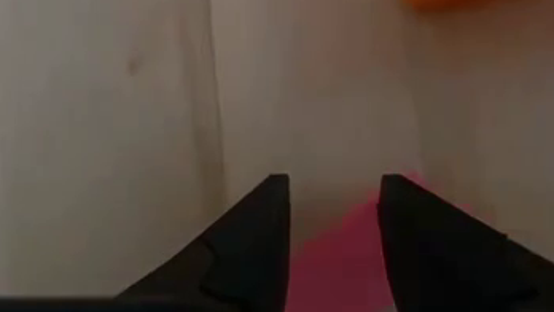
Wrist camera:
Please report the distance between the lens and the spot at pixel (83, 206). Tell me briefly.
Somewhere near 114 mm.

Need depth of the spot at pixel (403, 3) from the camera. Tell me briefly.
127 mm or so.

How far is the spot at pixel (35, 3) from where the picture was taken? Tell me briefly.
115 mm, roughly.

